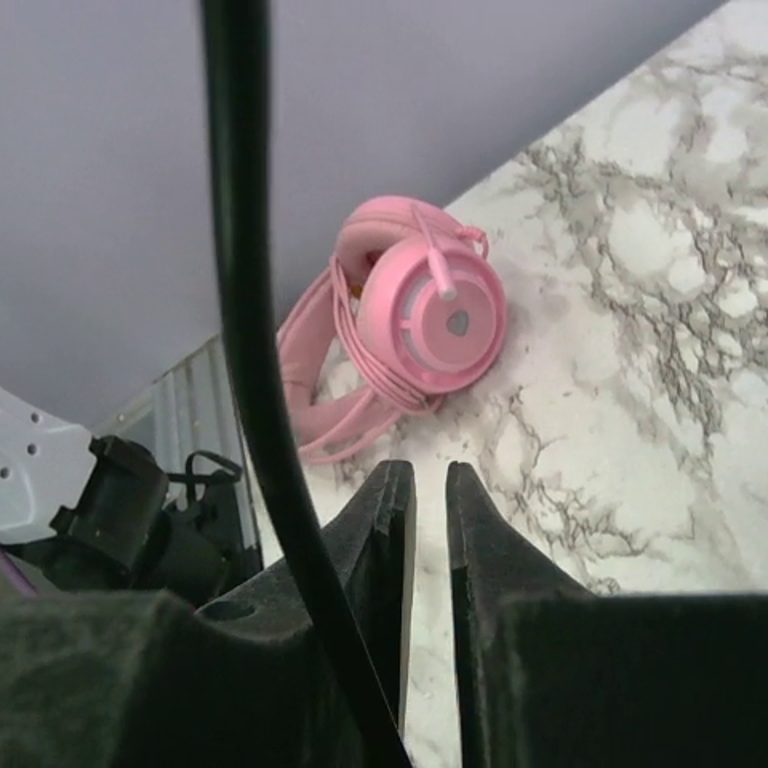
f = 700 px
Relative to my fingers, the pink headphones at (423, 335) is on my left.
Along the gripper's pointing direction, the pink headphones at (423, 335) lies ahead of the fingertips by twenty-three centimetres.
